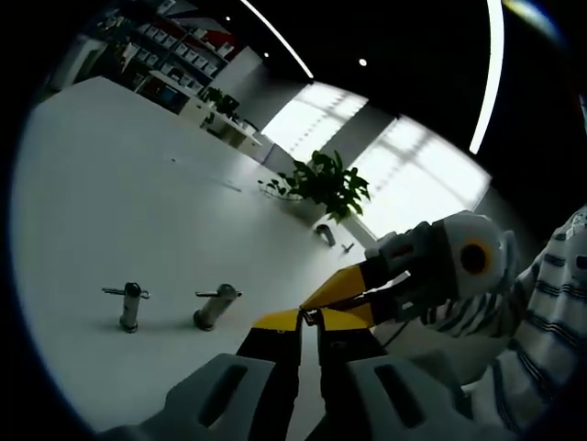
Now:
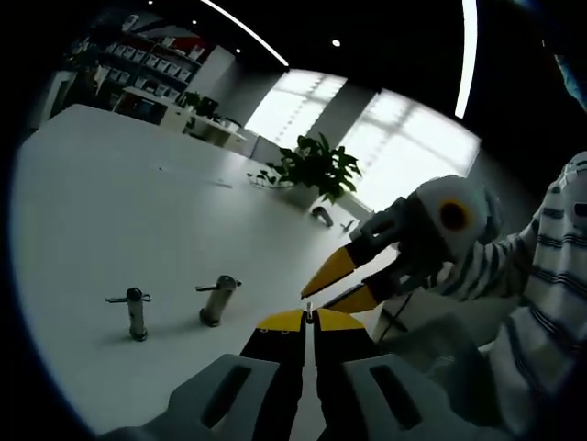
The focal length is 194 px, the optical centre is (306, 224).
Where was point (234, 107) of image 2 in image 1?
[253, 111]
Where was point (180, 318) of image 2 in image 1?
[174, 317]
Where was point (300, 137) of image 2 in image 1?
[315, 152]
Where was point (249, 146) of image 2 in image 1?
[262, 152]
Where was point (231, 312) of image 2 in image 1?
[227, 319]
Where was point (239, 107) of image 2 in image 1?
[259, 112]
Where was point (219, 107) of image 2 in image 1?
[239, 107]
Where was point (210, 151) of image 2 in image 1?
[224, 150]
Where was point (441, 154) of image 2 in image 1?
[451, 188]
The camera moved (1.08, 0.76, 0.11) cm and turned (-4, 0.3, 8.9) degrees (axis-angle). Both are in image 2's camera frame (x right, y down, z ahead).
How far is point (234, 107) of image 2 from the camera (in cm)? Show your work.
In image 1: (253, 111)
Lens distortion: too large to triangulate
Estimated depth ≈ 432.1 cm
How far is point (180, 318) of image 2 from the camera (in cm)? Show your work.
In image 1: (174, 317)
Lens distortion: too large to triangulate
Estimated depth ≈ 15.8 cm
